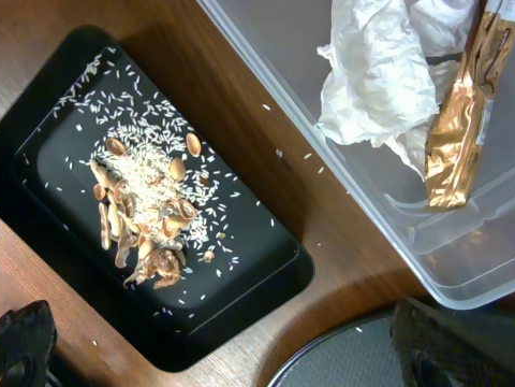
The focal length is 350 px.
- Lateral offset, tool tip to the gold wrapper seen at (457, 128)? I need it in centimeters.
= 16.0 to the right
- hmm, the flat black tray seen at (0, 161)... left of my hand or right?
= left
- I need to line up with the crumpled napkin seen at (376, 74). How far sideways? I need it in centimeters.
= 10.0 to the right
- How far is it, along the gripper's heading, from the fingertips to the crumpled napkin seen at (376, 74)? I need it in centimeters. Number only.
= 17.1
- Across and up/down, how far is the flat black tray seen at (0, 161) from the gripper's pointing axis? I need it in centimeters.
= 21.2 to the left; 4.3 down
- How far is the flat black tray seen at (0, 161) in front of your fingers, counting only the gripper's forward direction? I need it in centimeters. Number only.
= 23.3
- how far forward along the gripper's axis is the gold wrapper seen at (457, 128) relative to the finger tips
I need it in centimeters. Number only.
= 16.4
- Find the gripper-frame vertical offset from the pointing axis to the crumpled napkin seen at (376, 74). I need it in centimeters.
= 4.2 up
